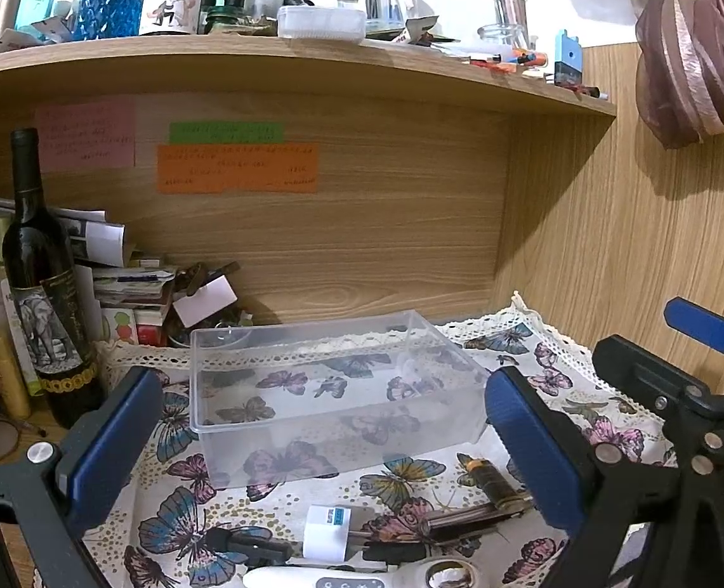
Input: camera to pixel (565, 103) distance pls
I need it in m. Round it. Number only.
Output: 0.34
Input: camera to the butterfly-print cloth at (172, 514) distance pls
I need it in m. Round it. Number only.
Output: 0.24
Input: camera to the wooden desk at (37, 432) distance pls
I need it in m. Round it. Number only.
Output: 0.28
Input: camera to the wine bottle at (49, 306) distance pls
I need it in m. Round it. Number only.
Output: 0.25
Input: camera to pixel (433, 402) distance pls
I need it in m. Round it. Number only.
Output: 0.31
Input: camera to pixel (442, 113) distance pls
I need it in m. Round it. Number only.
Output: 0.52
